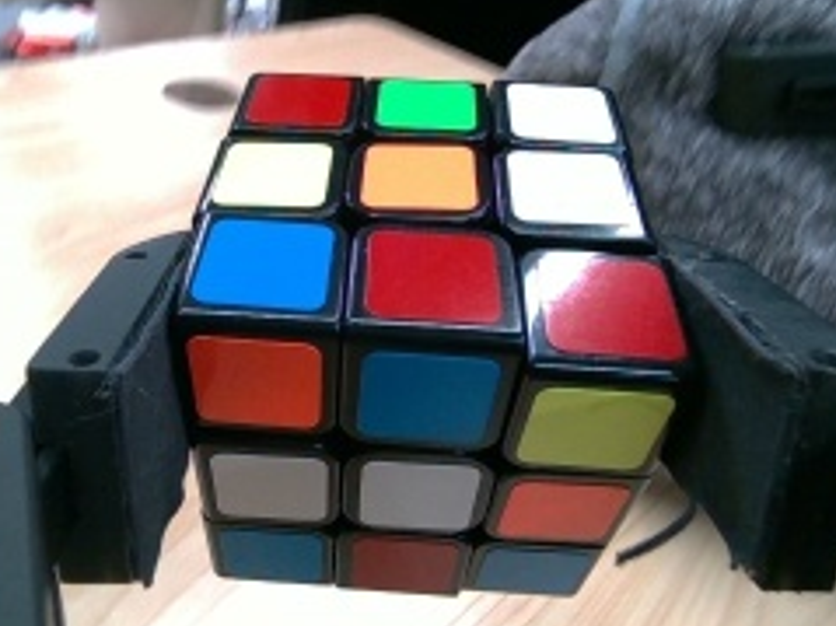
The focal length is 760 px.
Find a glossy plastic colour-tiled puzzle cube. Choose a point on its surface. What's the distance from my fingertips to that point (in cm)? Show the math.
Where the fingertips would meet: at (406, 290), depth ≈ 11.2 cm
Glossy plastic colour-tiled puzzle cube: at (428, 337), depth ≈ 7.8 cm
Forward = object depth − fingertip depth = 7.8 − 11.2 = -3.4 cm
Right of the fingertips ≈ -0.1 cm
Down from the fingertips ≈ 0.4 cm
Total distance = √(forward² + right² + down²) = √((-3.4)² + (-0.1)² + 0.4²) = 3.4 cm
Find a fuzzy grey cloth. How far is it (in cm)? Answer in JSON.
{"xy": [785, 201], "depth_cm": 21.9}
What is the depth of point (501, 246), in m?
0.086
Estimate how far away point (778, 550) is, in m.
0.073
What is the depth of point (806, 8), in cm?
20.8
